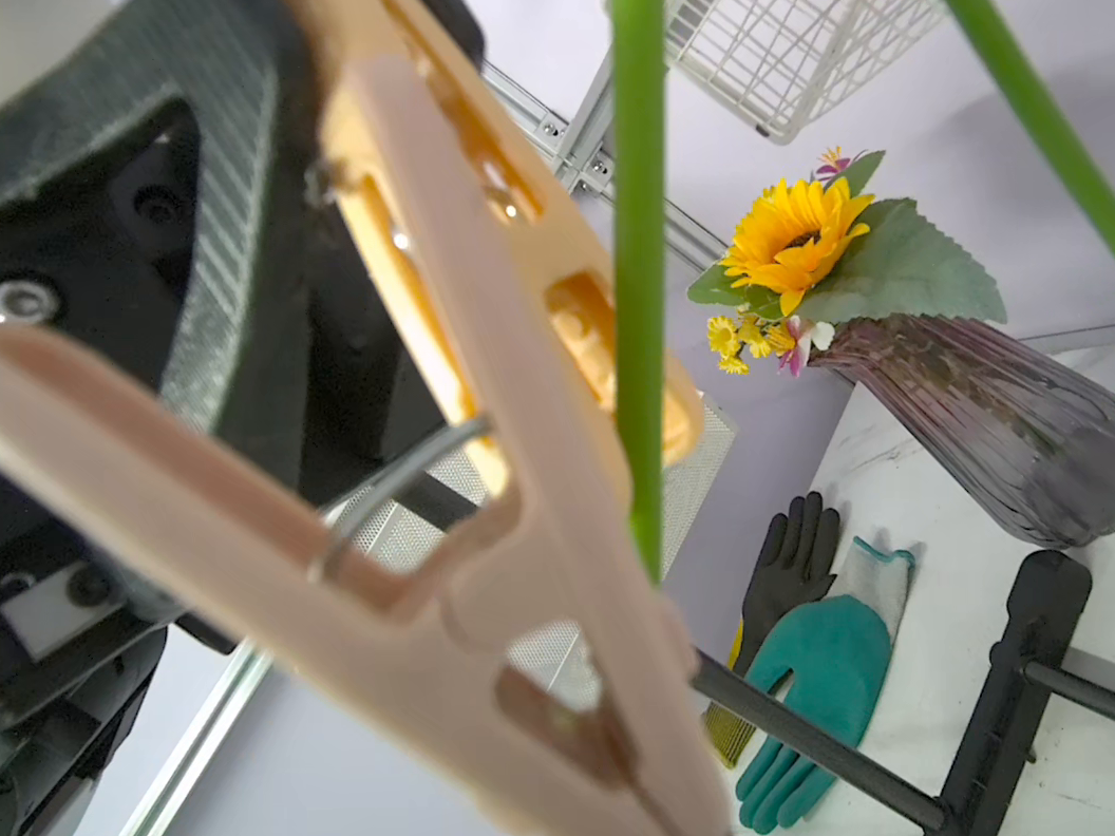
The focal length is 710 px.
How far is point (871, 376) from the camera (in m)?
0.419
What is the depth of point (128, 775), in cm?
58.9
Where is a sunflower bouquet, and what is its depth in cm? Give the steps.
Pixel: (838, 257)
Endpoints: (688, 295), (938, 229)
Span in pixels = √((938 - 688)² + (295 - 229)²) = 259 px
True span ≈ 12.7 cm
Distance = focal length · true span / span in pixels = 710 · 12.7 / 259 = 34.8 cm
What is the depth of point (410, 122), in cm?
6.1
